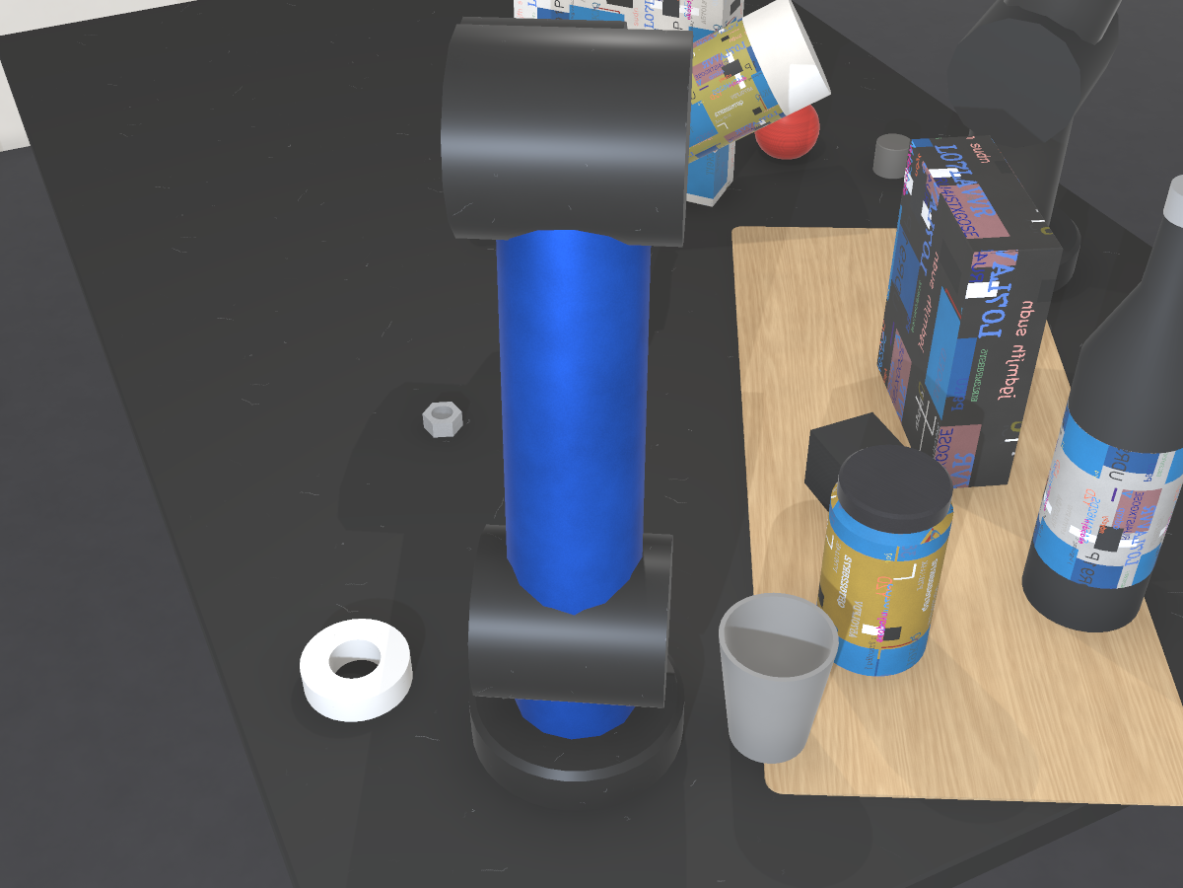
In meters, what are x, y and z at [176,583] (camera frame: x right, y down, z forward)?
(-0.596, 0.201, 2.054)

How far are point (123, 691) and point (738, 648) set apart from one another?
4.251ft

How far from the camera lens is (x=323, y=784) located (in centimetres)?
83.2

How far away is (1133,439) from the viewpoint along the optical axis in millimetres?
815

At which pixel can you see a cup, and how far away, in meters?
[774, 649], 0.847 meters

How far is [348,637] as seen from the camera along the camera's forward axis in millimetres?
895

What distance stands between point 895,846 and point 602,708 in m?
0.180

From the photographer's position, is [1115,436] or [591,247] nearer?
[591,247]

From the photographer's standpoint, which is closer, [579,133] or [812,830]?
[579,133]

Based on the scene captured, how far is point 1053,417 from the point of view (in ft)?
3.555

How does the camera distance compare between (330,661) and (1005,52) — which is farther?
(1005,52)

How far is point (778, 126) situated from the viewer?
53.58 inches

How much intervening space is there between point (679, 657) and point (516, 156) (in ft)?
1.313

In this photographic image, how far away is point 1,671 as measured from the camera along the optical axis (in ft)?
6.329

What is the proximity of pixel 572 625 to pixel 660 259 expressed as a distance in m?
0.577

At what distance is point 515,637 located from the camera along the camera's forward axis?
75.6cm

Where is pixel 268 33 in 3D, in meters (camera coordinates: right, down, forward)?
(-0.371, -0.472, 1.640)

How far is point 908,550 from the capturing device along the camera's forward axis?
0.812m
